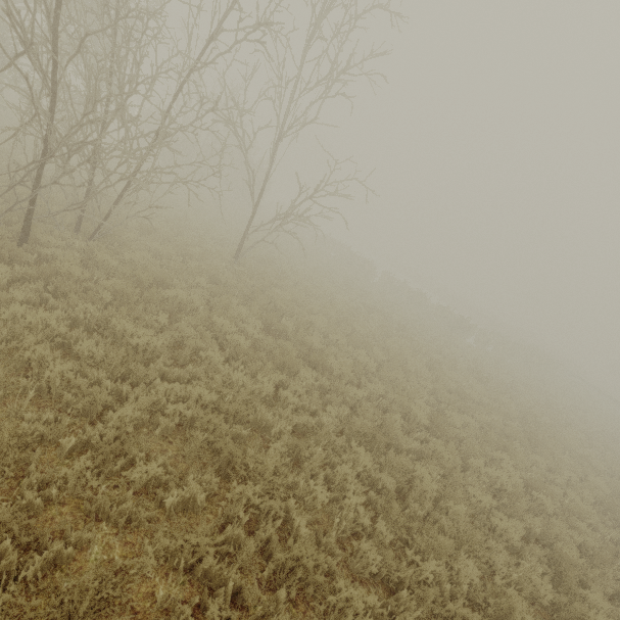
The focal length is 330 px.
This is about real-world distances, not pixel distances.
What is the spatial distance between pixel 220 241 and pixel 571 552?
15920mm

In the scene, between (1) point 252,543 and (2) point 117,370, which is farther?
(2) point 117,370

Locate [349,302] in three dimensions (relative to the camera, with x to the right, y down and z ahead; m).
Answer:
(2.16, -0.37, 17.62)

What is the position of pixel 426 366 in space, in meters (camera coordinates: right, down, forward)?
(5.12, 2.48, 14.21)

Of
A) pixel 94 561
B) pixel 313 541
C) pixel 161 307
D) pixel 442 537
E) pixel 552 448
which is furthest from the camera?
pixel 552 448

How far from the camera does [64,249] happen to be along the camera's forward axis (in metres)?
8.62

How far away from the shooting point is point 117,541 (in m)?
3.67

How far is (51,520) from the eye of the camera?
3574mm

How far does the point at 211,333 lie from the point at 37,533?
502 cm

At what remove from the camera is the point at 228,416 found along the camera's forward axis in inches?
229

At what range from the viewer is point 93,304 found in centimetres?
696

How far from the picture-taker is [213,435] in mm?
5313

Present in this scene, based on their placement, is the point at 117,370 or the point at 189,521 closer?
the point at 189,521

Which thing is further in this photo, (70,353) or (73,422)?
(70,353)

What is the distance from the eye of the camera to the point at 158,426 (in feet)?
16.4

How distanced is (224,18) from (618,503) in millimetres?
18574

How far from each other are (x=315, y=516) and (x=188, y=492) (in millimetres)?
1842

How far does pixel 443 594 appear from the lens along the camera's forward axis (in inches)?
186

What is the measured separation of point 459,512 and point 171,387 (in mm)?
5896

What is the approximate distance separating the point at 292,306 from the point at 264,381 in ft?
19.1

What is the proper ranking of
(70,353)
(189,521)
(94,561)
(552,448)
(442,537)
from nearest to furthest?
(94,561), (189,521), (442,537), (70,353), (552,448)

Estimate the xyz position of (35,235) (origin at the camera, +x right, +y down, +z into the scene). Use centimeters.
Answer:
(-655, -177, 793)

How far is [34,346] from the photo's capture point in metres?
4.90
